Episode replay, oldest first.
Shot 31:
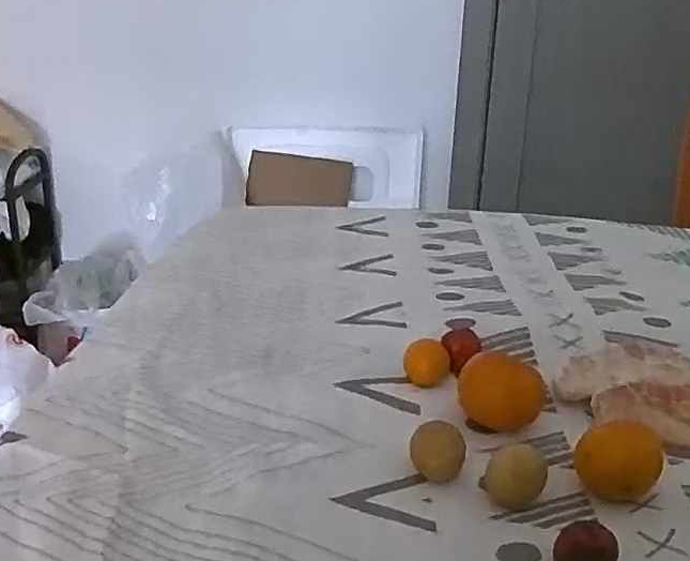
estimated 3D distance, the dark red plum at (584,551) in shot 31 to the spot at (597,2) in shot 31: 1676 mm
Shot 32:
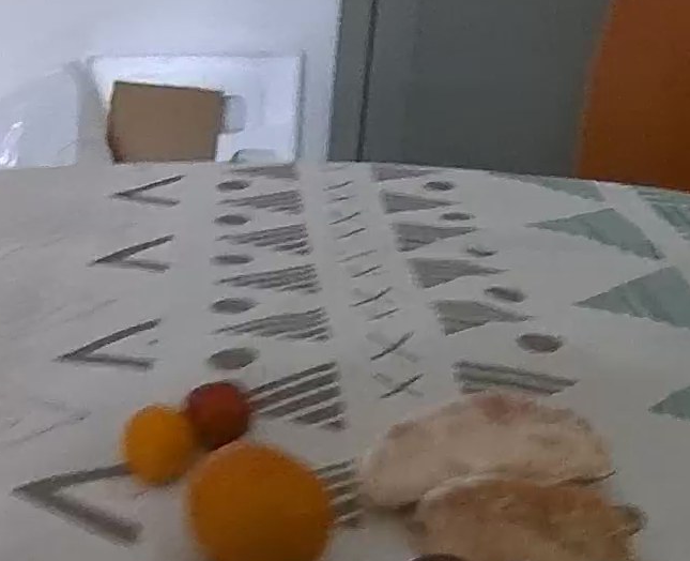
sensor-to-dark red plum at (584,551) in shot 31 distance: 280 mm
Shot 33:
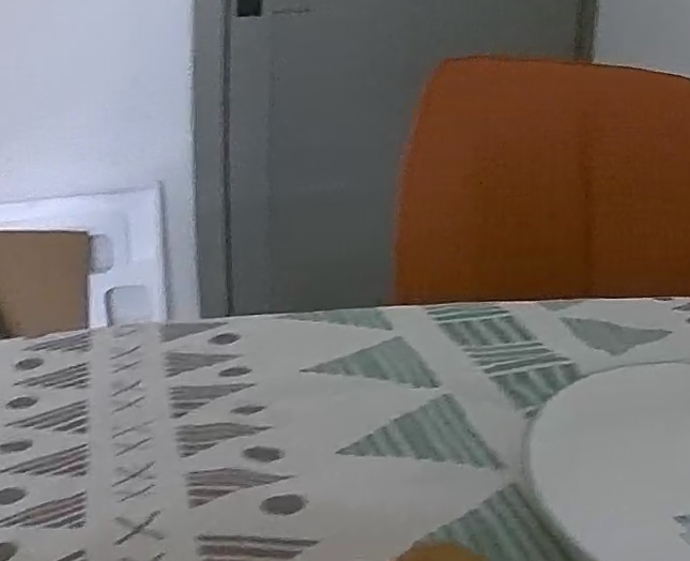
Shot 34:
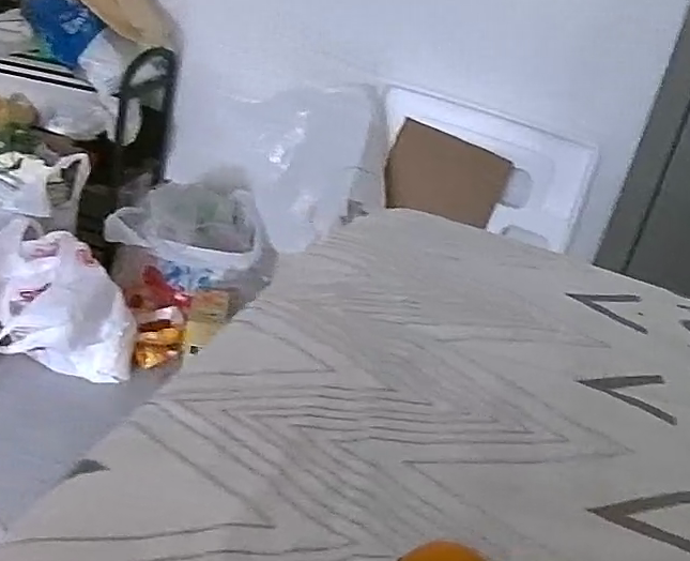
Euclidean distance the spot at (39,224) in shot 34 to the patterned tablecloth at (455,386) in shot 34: 1292 mm
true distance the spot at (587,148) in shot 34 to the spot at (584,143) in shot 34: 18 mm
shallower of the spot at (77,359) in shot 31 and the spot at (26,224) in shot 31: The spot at (77,359) in shot 31
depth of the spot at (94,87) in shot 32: 1613 mm
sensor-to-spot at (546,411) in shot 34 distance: 296 mm
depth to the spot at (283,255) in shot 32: 399 mm
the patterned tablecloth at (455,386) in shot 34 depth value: 299 mm
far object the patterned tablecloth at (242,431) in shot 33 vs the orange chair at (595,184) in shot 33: The orange chair
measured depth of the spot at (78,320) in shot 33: 1663 mm
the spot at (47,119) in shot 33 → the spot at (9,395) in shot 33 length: 1296 mm
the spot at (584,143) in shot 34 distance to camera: 1573 mm
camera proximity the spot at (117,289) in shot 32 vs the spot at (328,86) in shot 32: The spot at (117,289) in shot 32
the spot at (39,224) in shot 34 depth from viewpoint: 1423 mm
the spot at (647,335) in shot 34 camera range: 377 mm
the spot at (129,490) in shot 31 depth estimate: 331 mm
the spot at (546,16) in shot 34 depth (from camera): 1502 mm
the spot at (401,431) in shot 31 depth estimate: 375 mm
